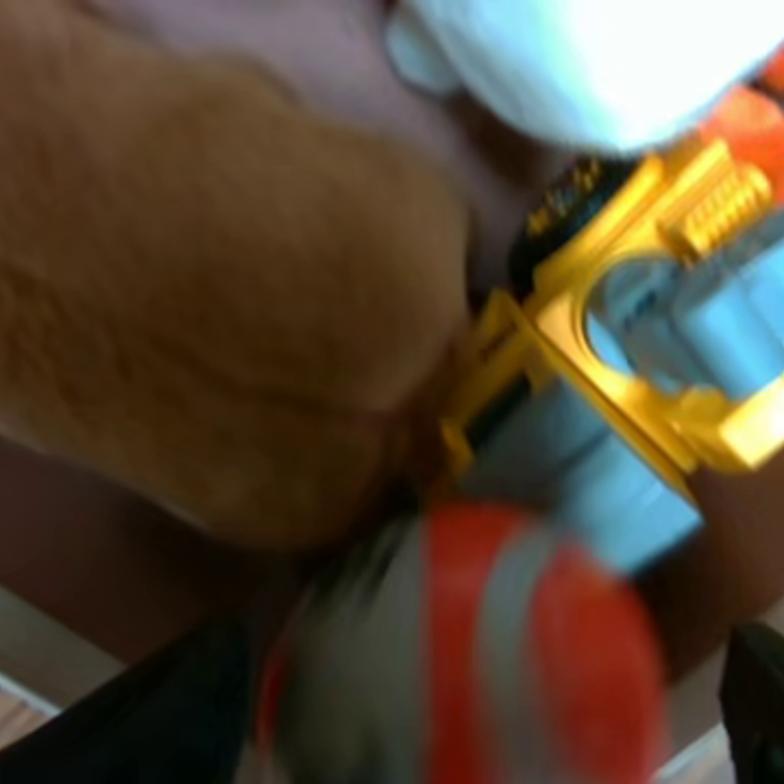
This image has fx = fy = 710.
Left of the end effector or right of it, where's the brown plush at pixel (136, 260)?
Left.
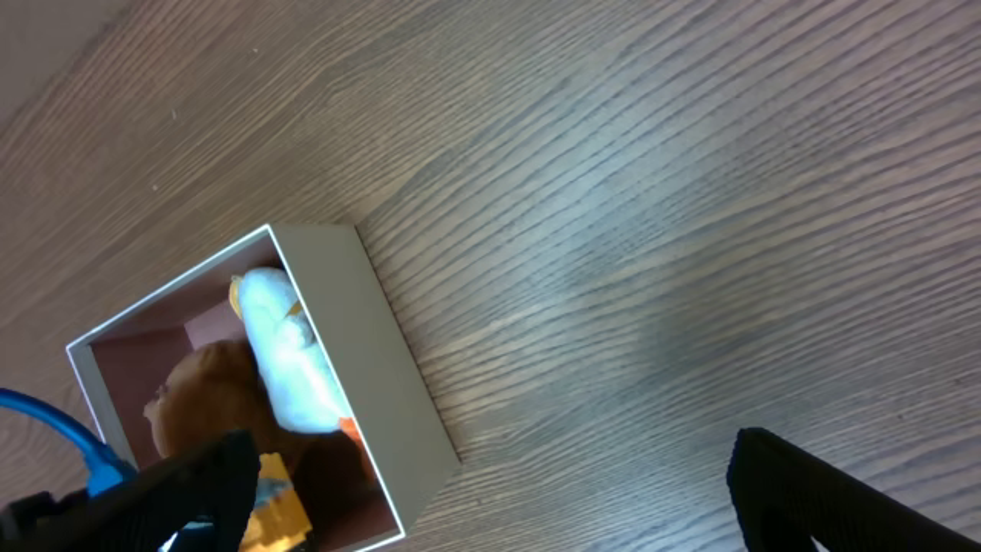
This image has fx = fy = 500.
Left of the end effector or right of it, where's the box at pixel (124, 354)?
Left.
